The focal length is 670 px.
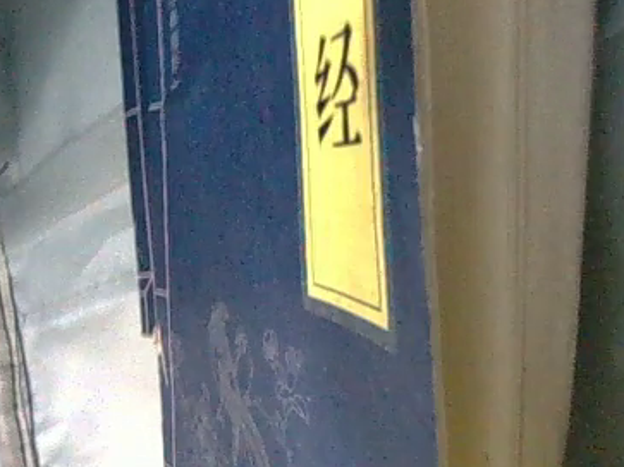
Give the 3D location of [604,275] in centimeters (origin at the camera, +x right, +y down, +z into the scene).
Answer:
(3.7, 0.5, 8.3)

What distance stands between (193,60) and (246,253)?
0.038 meters

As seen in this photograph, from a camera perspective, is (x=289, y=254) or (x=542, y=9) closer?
(x=542, y=9)

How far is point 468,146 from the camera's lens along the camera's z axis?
0.066 metres

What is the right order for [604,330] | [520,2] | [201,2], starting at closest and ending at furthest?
[520,2] → [604,330] → [201,2]

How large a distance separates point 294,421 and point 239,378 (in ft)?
0.066

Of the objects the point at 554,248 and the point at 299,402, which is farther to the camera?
the point at 299,402

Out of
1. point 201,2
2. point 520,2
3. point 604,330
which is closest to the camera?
point 520,2

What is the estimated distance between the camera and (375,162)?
7.7 centimetres

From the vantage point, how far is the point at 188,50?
4.93 inches

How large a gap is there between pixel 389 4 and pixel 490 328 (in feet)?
0.118

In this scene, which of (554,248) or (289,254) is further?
(289,254)

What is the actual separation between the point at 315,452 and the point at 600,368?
0.042 m

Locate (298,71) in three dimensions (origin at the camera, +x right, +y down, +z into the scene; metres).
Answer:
(-0.002, -0.022, 0.092)

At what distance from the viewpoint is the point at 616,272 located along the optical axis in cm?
8.2

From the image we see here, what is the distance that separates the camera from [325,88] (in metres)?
0.086

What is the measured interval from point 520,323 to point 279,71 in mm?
50

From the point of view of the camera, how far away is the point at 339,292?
0.087 m

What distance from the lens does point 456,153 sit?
0.067 meters

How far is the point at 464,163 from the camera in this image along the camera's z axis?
0.067 meters

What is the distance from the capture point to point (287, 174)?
0.097 metres

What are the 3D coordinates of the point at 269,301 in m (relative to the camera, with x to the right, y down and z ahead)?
(-0.007, 0.011, 0.106)
